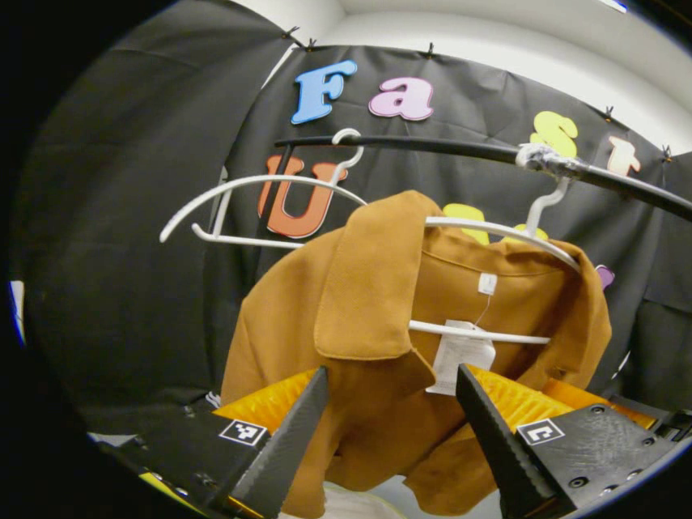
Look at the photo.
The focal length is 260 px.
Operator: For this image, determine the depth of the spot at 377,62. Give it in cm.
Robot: 69.2 centimeters.
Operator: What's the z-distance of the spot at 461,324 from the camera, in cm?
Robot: 18.5 centimeters.
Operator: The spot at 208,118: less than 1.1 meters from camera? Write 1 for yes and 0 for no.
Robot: 1
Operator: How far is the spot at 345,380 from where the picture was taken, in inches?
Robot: 6.8 inches.
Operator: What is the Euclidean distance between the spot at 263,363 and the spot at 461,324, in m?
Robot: 0.153 meters.
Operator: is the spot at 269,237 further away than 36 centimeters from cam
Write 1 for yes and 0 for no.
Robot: 1
